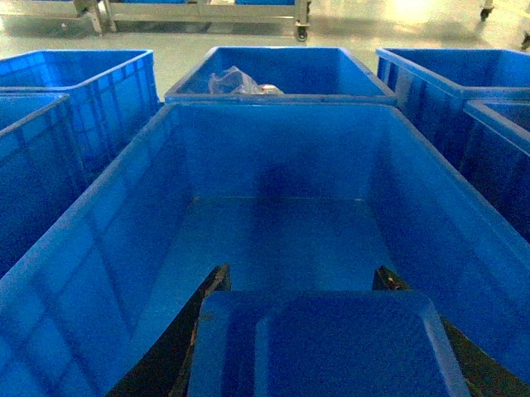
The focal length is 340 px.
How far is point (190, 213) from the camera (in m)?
0.50
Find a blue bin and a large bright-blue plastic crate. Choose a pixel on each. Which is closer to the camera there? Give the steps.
Blue bin: at (332, 72), depth: about 86.1 cm
Large bright-blue plastic crate: at (109, 83), depth: about 64.8 cm
Compare the depths: 64.8 < 86.1
Closer: large bright-blue plastic crate
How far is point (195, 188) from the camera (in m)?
0.53
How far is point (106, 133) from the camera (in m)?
0.64
